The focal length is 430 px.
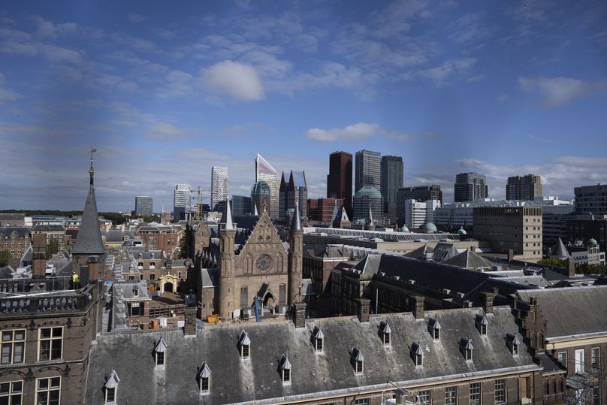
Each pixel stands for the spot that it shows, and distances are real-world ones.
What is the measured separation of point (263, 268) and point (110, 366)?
52058 millimetres

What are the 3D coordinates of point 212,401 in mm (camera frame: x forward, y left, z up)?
(27344, 5766, -12681)

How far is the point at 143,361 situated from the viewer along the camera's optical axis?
28.0m

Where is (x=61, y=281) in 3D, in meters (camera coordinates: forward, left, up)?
(31.50, 17.72, -5.79)

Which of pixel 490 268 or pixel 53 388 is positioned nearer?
pixel 53 388

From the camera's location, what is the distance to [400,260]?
7344cm

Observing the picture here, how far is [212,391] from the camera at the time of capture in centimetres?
2778

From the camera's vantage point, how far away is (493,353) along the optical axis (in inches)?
1374

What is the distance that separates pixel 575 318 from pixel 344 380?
27.4 meters

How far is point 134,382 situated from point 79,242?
21248mm

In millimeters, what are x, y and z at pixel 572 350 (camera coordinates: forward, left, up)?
(40969, -25631, -14124)

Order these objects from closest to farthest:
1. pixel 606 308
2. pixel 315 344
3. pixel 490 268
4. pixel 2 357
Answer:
1. pixel 2 357
2. pixel 315 344
3. pixel 606 308
4. pixel 490 268

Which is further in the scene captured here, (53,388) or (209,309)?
(209,309)

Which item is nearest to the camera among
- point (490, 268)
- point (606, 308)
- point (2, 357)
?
point (2, 357)

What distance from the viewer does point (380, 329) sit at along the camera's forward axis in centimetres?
3384

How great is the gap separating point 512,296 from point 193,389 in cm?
2830

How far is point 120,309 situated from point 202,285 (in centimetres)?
3183

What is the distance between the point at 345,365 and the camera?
31375mm

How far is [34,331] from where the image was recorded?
79.2ft

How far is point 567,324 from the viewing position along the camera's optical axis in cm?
4200

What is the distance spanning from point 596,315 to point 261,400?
121 ft

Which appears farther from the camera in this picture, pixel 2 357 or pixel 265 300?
pixel 265 300

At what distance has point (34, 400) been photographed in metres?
23.9
